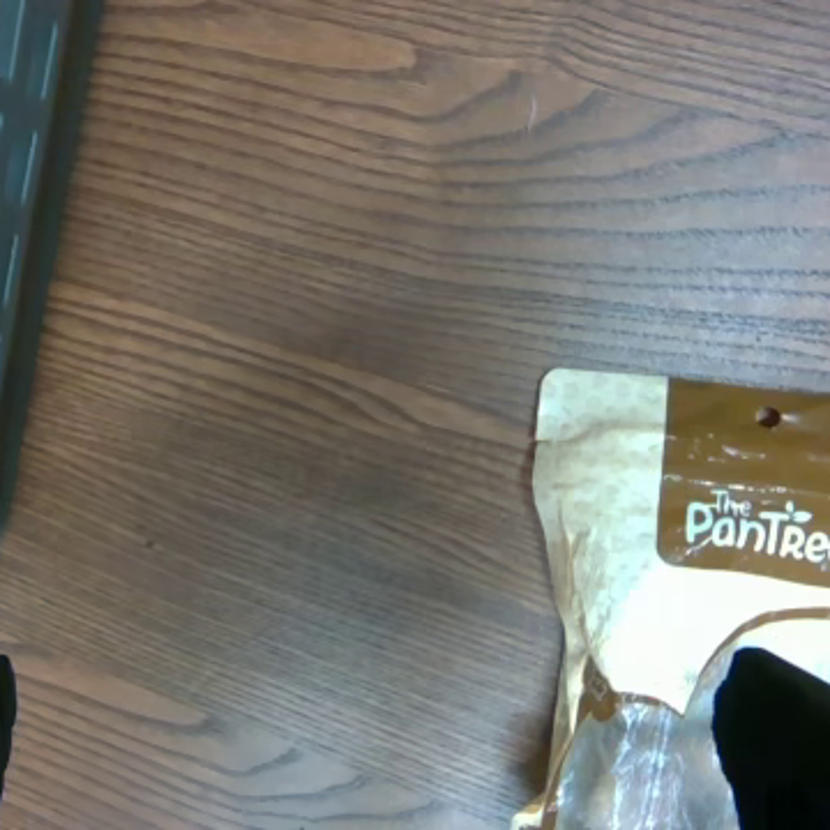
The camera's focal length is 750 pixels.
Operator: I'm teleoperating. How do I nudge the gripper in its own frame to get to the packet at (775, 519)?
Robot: 13.9 cm right / 6.7 cm down / 13.6 cm forward
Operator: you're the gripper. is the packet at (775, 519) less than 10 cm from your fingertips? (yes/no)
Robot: no
